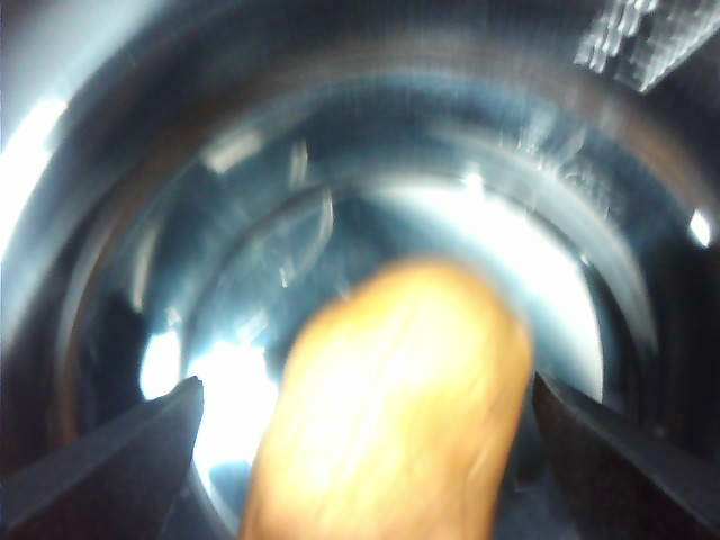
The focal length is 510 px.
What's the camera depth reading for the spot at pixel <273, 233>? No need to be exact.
~16 cm.
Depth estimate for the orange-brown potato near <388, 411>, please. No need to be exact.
~8 cm.
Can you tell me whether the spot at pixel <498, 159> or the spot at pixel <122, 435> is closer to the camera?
The spot at pixel <122, 435>.
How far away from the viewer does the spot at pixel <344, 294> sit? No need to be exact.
~16 cm.
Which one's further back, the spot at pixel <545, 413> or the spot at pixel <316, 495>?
The spot at pixel <545, 413>.
